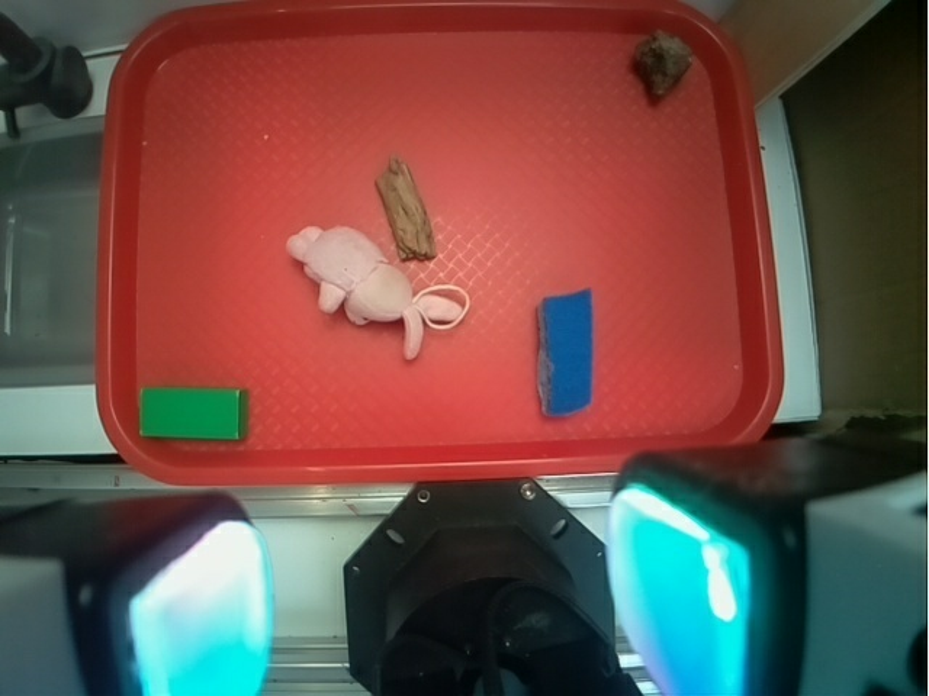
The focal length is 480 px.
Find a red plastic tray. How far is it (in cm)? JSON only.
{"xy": [436, 461], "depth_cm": 26.8}
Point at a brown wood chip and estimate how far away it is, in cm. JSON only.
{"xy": [405, 210], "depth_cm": 28.2}
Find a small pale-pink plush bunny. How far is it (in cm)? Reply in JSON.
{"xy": [363, 283], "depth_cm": 25.5}
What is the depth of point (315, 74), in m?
0.295
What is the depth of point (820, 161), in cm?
28.6
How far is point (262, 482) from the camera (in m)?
0.264
